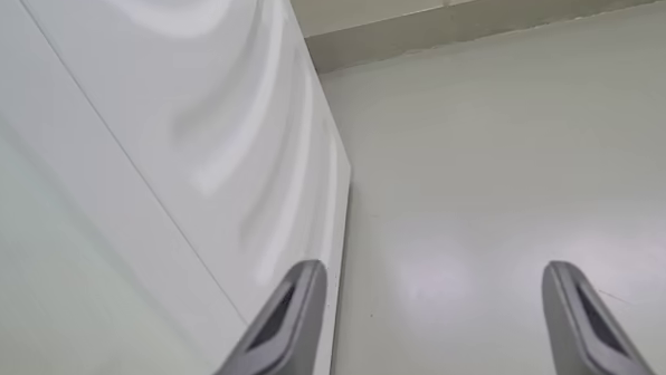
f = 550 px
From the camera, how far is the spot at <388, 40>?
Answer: Approximately 103.8 cm.
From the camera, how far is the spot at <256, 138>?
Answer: Approximately 47.3 cm.
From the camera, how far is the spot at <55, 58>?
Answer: Approximately 26.8 cm.
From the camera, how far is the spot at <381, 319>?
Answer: Approximately 57.9 cm.
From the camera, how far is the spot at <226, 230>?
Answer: Approximately 39.1 cm.
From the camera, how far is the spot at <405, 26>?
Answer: Approximately 102.0 cm.
